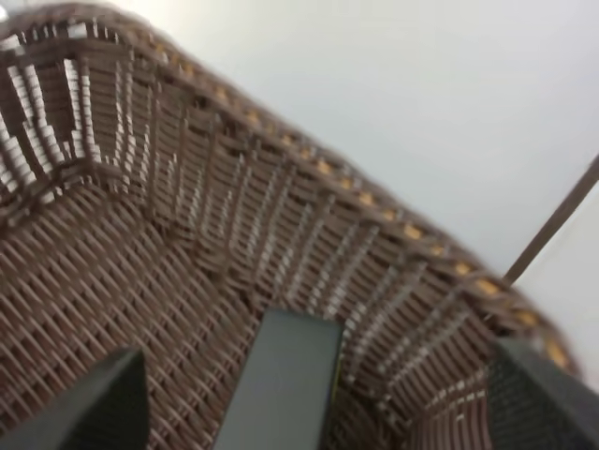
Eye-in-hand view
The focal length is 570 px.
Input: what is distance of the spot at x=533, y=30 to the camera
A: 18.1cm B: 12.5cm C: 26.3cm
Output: C: 26.3cm
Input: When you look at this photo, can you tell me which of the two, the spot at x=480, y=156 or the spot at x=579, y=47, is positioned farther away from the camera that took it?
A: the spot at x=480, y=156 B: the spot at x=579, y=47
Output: A: the spot at x=480, y=156
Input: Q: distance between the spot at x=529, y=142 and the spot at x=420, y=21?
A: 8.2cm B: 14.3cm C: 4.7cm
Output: A: 8.2cm
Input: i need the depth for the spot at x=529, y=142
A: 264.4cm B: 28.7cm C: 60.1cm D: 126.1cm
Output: B: 28.7cm
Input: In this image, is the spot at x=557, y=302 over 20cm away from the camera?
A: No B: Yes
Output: B: Yes
